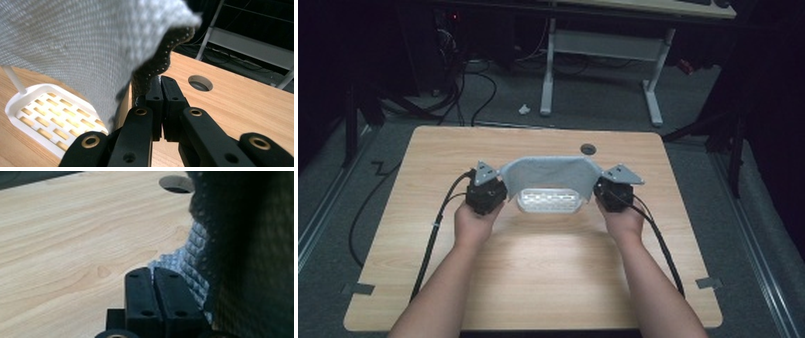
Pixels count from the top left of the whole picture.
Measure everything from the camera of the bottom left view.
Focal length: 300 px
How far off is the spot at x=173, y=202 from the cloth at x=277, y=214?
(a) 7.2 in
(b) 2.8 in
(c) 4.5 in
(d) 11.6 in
(d)
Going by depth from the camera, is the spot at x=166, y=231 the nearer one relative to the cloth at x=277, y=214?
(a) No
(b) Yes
(a)
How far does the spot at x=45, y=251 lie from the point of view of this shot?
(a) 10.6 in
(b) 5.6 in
(a)
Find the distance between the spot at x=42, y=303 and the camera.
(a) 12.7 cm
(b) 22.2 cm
(b)
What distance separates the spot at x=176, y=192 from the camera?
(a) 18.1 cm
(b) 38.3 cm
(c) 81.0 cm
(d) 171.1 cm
(b)
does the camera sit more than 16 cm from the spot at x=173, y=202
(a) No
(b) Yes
(b)
